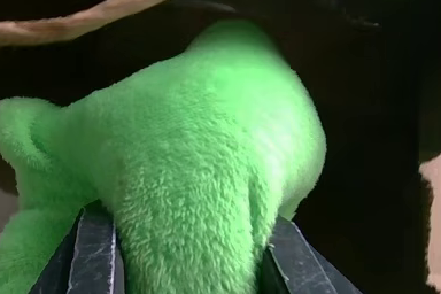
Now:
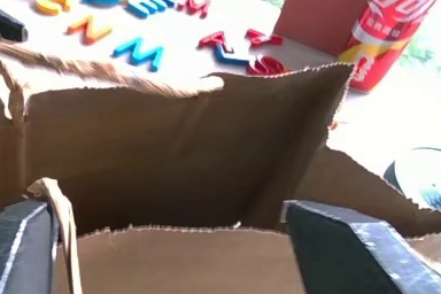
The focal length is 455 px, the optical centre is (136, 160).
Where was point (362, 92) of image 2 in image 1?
out of view
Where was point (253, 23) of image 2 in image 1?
out of view
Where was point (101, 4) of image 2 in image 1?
out of view
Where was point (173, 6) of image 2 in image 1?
out of view
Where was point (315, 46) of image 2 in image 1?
out of view
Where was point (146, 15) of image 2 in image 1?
out of view
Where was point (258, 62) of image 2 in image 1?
out of view
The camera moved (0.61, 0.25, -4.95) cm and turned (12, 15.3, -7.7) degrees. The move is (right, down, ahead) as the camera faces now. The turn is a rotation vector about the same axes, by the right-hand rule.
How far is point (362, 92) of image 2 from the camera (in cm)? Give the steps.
In image 1: out of view, so can't triangulate
Estimated depth ≈ 53.8 cm
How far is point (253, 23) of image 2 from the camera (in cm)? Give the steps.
In image 1: out of view, so can't triangulate
Estimated depth ≈ 59.3 cm
